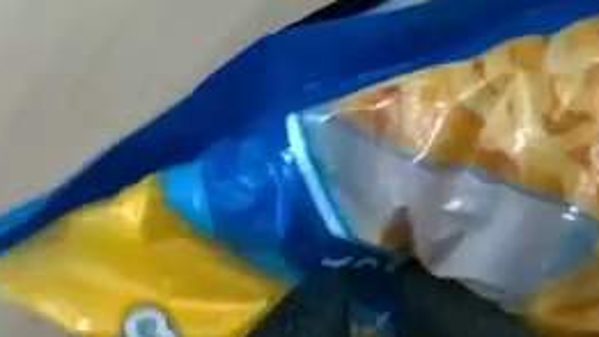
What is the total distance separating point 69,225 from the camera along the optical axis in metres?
0.11

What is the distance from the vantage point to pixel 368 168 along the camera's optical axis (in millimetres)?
94

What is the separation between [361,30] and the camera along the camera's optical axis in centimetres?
9.5

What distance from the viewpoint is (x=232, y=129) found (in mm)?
101

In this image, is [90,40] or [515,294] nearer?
[515,294]

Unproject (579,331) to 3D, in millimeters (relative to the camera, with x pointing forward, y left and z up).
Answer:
(88, -33, -19)

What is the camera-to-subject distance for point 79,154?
0.416 feet

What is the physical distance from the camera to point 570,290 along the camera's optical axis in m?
0.09

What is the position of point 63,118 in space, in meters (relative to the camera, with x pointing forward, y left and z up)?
(0.124, 0.039, 0.008)

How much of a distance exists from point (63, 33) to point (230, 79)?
3.3cm

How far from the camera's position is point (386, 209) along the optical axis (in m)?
0.09

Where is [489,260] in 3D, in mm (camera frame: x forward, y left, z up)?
(89, -23, -11)

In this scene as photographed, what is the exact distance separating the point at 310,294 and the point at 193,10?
4.7cm

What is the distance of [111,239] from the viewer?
10.8 cm

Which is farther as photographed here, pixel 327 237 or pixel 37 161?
pixel 37 161

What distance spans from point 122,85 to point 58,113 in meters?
0.01

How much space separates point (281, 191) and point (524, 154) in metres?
0.03

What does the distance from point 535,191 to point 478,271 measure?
0.039ft

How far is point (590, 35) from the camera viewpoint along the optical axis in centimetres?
8.5

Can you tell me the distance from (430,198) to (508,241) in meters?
0.01

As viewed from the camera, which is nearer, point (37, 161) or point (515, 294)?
point (515, 294)
